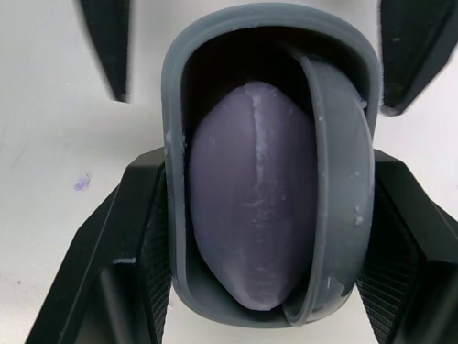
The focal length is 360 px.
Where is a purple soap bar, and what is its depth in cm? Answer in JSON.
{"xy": [253, 160], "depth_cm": 5.7}
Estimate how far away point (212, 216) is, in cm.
6.3
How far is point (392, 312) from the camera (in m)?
0.061
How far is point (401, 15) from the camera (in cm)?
8.3
